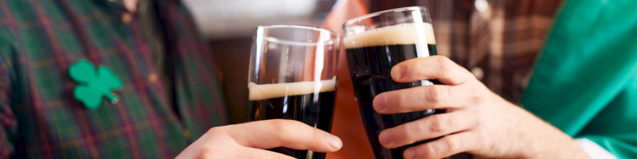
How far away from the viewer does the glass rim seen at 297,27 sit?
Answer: Roughly 0.402 metres.
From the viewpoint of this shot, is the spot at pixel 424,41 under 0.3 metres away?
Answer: No
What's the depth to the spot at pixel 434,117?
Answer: Roughly 0.390 metres from the viewpoint.
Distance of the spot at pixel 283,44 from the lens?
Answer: Close to 0.404 metres.
